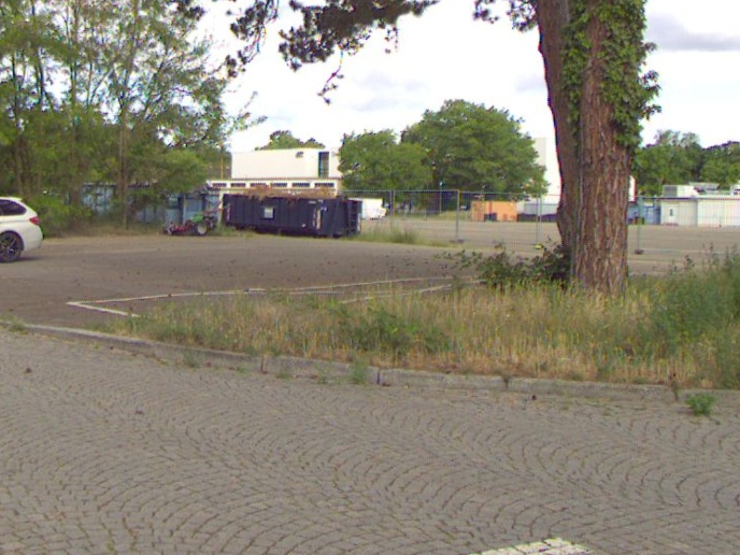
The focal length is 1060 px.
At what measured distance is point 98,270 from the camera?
61.3 feet

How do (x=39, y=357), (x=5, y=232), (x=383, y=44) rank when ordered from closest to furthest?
(x=39, y=357) < (x=383, y=44) < (x=5, y=232)

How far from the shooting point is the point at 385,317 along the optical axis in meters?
10.2

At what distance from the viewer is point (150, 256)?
21648 millimetres

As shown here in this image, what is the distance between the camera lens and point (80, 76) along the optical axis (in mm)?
36467

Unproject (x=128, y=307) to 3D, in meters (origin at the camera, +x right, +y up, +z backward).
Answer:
(-3.09, -0.38, -13.35)

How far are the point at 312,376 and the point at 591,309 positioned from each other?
11.6 feet

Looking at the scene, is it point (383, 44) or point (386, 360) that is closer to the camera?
point (386, 360)

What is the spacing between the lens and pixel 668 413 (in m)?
8.55

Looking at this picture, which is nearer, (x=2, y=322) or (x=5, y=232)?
(x=2, y=322)

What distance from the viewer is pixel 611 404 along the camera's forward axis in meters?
8.96

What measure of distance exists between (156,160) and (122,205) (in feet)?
6.54

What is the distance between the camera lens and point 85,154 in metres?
31.1

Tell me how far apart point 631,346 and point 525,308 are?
1.16 metres

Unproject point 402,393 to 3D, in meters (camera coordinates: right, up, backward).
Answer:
(0.22, -0.89, -8.84)

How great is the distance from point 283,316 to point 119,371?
2126 millimetres

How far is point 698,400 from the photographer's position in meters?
9.04

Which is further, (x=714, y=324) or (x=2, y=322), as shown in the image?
(x=2, y=322)

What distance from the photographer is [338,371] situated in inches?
379

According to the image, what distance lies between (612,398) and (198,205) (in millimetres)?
29268

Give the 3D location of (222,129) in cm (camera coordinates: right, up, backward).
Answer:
(-507, 486, -3588)

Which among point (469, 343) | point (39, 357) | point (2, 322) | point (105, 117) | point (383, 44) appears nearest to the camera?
point (39, 357)

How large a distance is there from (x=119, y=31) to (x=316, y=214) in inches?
427
